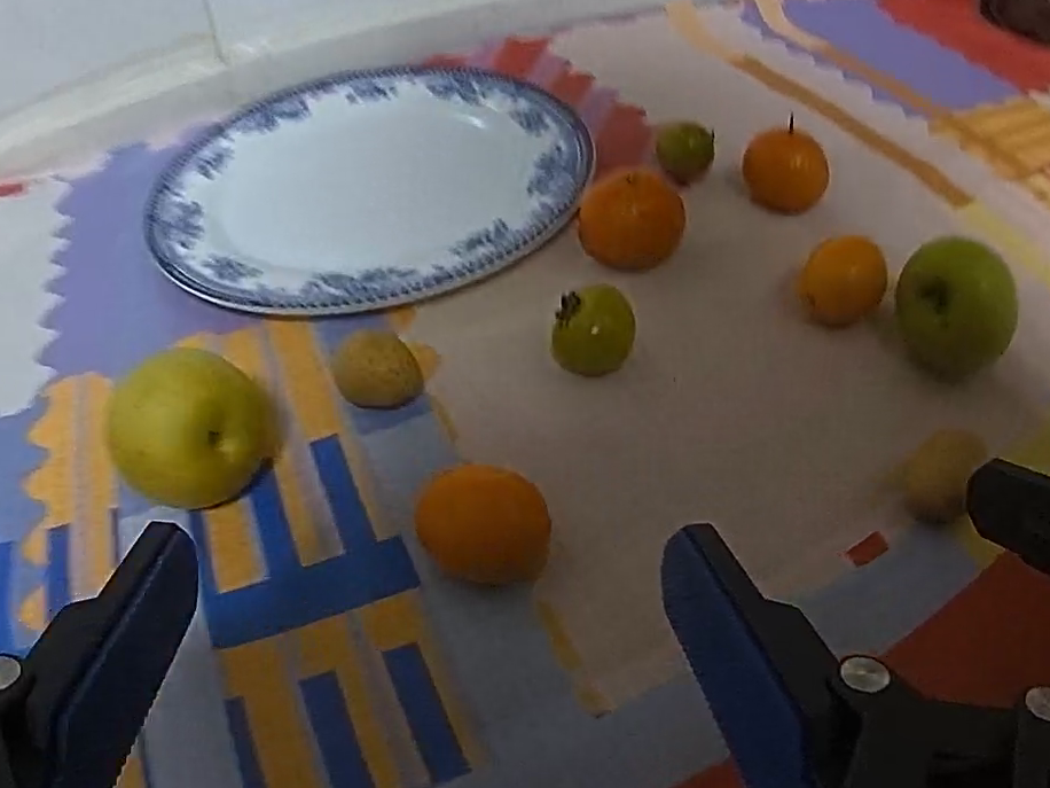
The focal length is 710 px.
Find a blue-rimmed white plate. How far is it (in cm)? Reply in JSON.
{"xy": [344, 194], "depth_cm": 32.8}
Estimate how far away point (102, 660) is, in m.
0.075
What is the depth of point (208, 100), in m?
0.390
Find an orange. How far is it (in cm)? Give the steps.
Pixel: (484, 520)
Endpoints: (415, 524), (550, 524)
Span in pixels = 550 - 415 = 135 px
Real span: about 3.4 cm
Depth = focal length * real span / span in pixels = 710 * 3.4 / 135 = 17.9 cm
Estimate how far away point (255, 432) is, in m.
0.203
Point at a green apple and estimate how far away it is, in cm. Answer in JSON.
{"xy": [955, 293], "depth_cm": 18.2}
